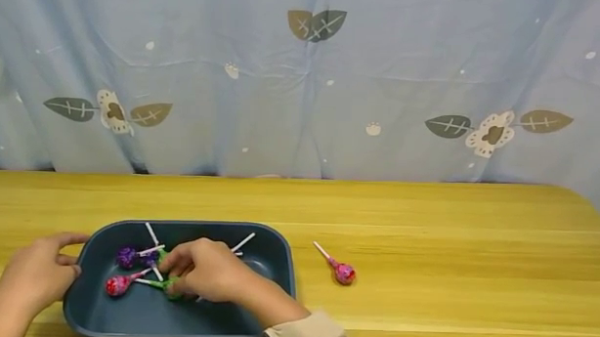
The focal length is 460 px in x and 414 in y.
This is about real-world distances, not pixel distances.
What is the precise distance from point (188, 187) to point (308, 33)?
32.4 cm

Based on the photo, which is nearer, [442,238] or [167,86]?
[167,86]

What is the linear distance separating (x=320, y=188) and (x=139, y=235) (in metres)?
0.292

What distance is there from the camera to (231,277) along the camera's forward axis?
475 millimetres

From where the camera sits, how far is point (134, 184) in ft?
2.319

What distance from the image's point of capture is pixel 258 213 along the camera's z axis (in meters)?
0.688

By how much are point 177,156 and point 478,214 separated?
1.533 ft

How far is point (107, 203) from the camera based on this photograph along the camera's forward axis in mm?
672

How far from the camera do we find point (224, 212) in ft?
2.222

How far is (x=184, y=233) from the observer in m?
0.576

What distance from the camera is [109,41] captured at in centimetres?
55.4

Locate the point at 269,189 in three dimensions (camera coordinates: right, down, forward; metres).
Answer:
(-0.049, 0.036, 0.734)

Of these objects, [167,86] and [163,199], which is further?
[163,199]

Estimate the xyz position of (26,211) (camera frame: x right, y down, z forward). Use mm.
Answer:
(-397, 71, 638)

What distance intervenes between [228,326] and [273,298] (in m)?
0.106

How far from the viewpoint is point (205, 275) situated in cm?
48.2

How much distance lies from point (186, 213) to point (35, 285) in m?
0.285

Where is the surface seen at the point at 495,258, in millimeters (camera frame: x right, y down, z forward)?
(260, 132, 675)

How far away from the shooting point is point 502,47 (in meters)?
0.607

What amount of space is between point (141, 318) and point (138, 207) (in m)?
0.195
